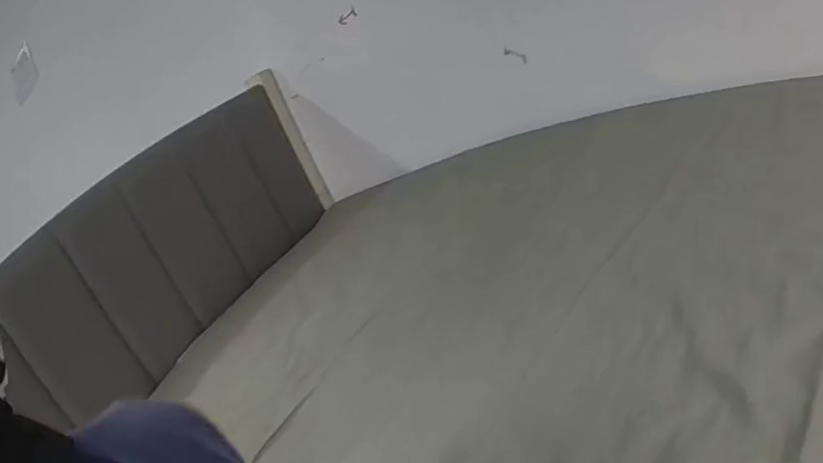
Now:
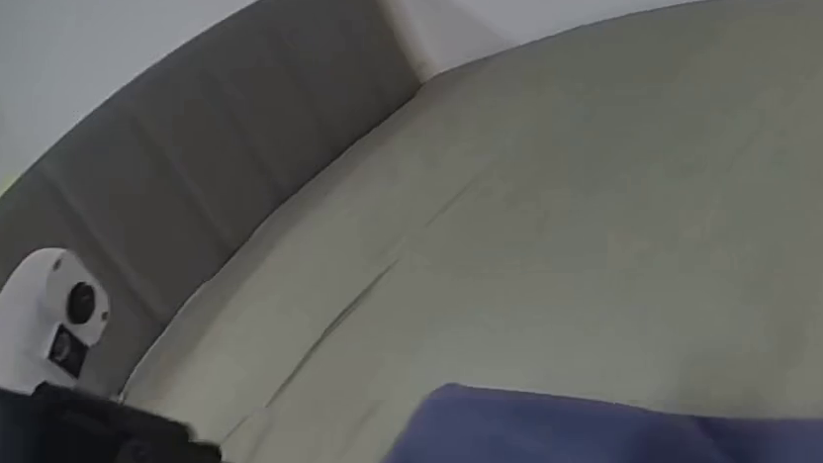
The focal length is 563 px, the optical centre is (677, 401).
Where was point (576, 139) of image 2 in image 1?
[459, 268]
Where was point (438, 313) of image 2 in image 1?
[351, 431]
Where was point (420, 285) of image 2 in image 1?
[335, 408]
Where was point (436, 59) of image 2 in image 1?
[335, 187]
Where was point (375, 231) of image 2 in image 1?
[291, 359]
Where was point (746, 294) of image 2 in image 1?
[592, 395]
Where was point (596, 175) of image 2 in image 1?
[476, 302]
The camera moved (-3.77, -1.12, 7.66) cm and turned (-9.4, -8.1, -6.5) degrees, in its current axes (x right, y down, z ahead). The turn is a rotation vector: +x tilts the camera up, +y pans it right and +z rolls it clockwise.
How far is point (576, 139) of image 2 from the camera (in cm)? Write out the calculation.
In image 1: (459, 268)
Lens distortion: too large to triangulate
Estimated depth: about 52.0 cm
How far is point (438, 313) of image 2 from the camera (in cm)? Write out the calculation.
In image 1: (351, 431)
Lens distortion: too large to triangulate
Estimated depth: about 37.9 cm
